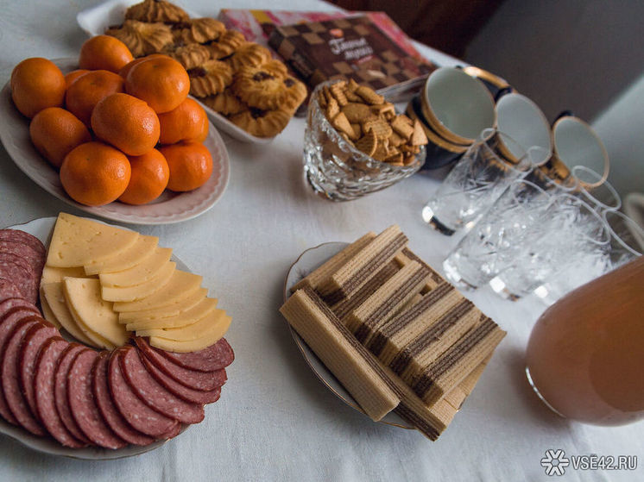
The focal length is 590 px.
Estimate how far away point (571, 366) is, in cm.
48.2
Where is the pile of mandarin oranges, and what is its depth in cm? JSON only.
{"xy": [114, 123], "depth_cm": 42.9}
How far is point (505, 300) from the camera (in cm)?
60.1
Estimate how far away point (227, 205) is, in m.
0.536
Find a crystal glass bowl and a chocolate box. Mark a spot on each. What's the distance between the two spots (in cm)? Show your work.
Crystal glass bowl: at (344, 160), depth ~ 52.6 cm
Chocolate box: at (350, 55), depth ~ 69.7 cm
Offset in the image plane ~ 14.7 cm
Depth offset = 69.7 - 52.6 = 17.1 cm
Distance = sqrt(offset in the image plane**2 + depth offset**2) = sqrt(14.7**2 + 17.1**2) = 22.5 cm
